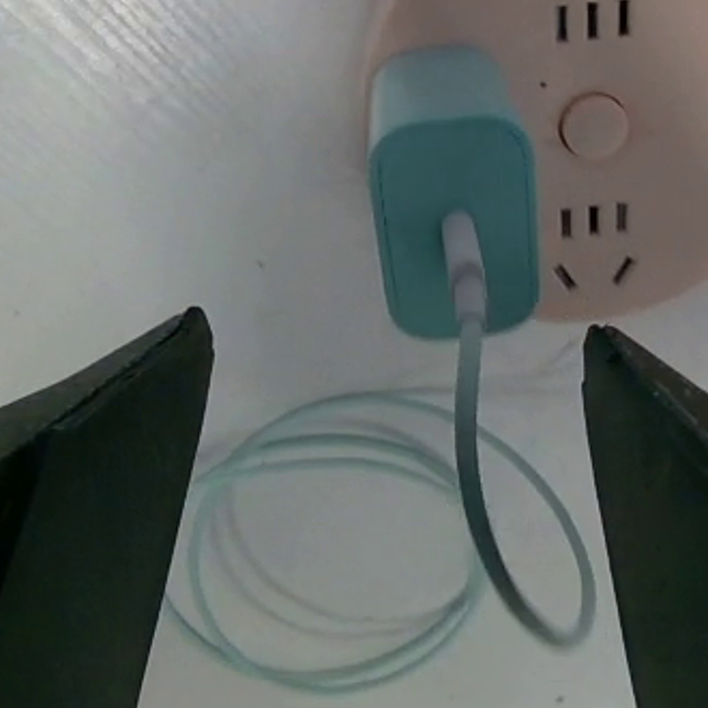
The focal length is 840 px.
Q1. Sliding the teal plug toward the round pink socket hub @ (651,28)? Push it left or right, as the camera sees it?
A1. right

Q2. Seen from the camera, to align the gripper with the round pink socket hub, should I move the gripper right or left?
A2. right

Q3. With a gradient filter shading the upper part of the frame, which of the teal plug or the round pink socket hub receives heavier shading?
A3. the round pink socket hub

